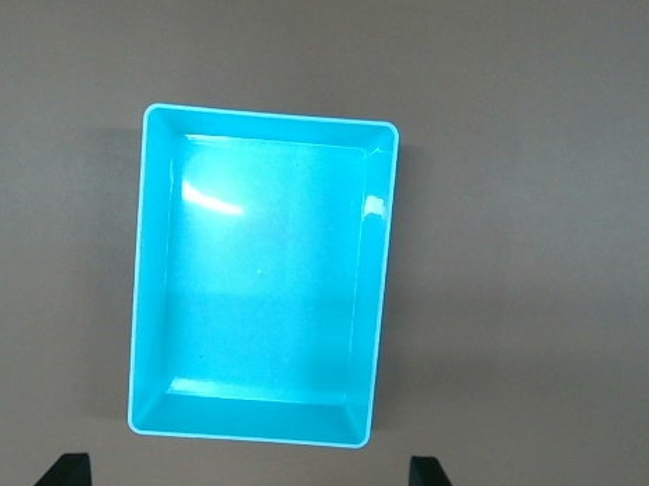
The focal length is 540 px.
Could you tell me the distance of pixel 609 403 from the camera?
66.5 centimetres

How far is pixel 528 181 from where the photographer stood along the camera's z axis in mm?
647

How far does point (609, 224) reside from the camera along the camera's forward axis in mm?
658

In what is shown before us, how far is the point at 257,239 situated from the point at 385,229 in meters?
0.161

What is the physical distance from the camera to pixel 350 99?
2.043ft

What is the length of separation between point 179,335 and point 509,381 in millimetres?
395

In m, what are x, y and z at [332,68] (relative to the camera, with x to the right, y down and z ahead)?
(0.008, -0.194, 0.620)

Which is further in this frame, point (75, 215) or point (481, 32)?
point (481, 32)

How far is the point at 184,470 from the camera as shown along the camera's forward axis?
612 millimetres

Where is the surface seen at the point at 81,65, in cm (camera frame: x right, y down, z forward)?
(-27.0, -19.6, 59.0)

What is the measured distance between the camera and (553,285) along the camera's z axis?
0.653 m

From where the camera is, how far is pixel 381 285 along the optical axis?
53.1cm

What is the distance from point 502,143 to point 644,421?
382 mm

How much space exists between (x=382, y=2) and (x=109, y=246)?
411mm

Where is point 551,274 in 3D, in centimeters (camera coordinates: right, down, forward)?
(26.5, 3.8, 65.3)

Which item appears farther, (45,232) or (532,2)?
(532,2)

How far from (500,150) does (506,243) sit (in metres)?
0.107

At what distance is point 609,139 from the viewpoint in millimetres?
655

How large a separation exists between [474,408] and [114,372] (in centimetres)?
43.0

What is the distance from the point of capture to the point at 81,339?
23.48 inches
